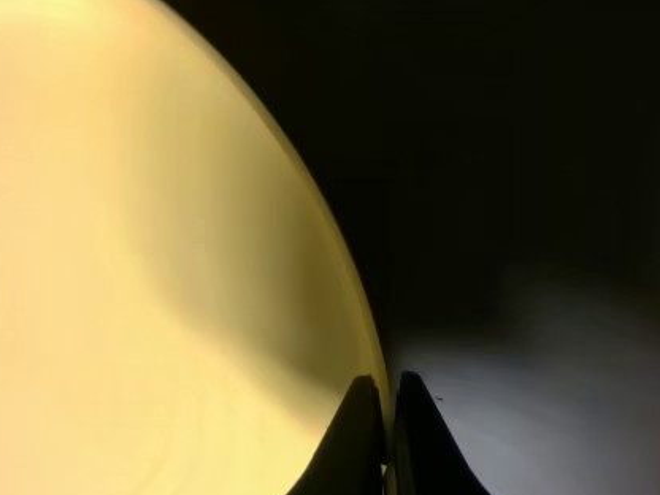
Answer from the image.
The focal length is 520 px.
camera to the point at (419,99) distance pls
Say it as you would aloud.
ten centimetres

In this image, is the point at (251,43) over 5 centimetres away from the camera? Answer yes or no.
yes

Which has the larger depth value, the point at (32,338) or the point at (610,310)?
the point at (32,338)

Which is farther out, the point at (600,168) or the point at (248,324)?
the point at (248,324)

What distance separates the point at (292,303) from the camera? Say it as you would aloud.
eleven centimetres

Could you work out the distance between the point at (248,324) and the point at (610,310)? Say it as you would aloud.
eight centimetres

For the log: distance between the point at (32,338) and the point at (292,303)? Say it as you would aloud.
seven centimetres

